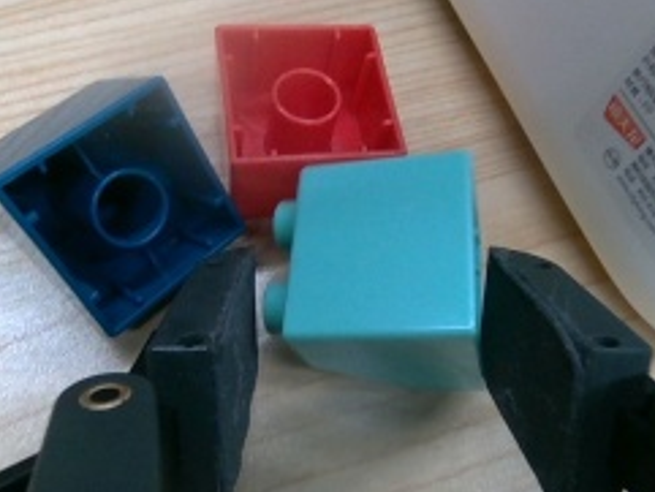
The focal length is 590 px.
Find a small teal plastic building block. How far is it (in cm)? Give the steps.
Location: (387, 270)
Opposite edges: (289, 269), (482, 269)
Size in the image = 482 − 289 = 193 px
Real size ≈ 2.6 cm
Depth = focal length × real size / size in the image = 590 × 2.6 / 193 = 7.9 cm
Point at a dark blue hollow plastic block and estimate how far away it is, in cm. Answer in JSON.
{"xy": [110, 194], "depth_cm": 9.7}
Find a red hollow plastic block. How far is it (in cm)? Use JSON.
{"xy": [308, 107], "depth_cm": 11.4}
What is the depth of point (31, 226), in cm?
8.5
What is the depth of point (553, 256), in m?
0.128
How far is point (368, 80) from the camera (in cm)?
11.6
